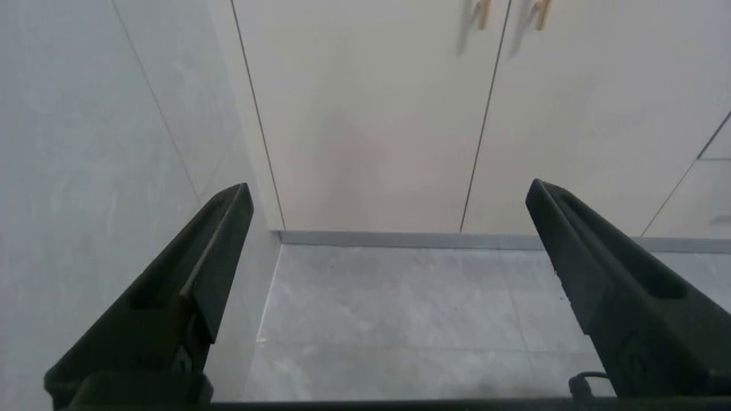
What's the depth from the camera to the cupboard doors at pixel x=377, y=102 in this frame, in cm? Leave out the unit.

62.6

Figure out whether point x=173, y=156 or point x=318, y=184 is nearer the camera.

point x=173, y=156

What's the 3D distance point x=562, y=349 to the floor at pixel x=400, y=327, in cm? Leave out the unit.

33.7

